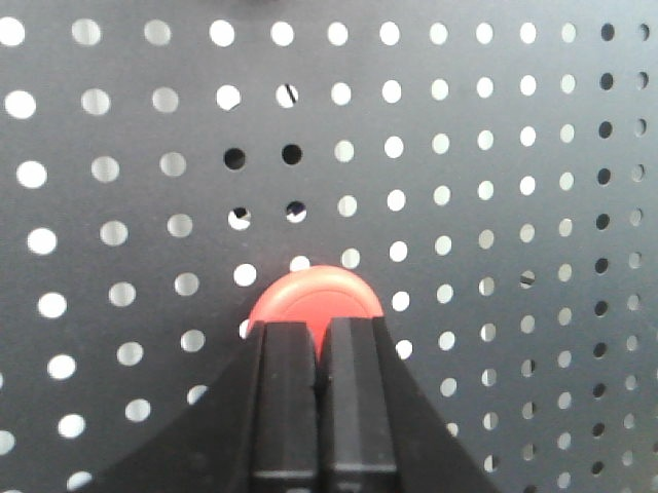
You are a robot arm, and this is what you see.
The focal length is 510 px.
Is the separation between the surface at x=543, y=161 and the camera under 37 centimetres? (yes/no)
=> yes
So how far away from us is the button located at x=319, y=293 in this picture? Tell me briefly.
=> About 12.8 centimetres from the camera.
Give me the depth of the surface at x=540, y=157. Answer in a sentence.
=> I'd estimate 16.6 centimetres.
Is the camera more than 6 centimetres away from the surface at x=203, y=96? (yes/no)
=> yes
Seen from the camera, which is farther off, the surface at x=465, y=452 or the surface at x=514, y=428? Tell me briefly.
=> Probably the surface at x=514, y=428.
How far would I have to move to get from the surface at x=465, y=452 to the button located at x=319, y=293 in a straight line? Tell me briefly.
=> approx 6.3 centimetres
What's the camera depth reading for the surface at x=549, y=95? Answer in a sentence.
=> I'd say 16.3 centimetres.
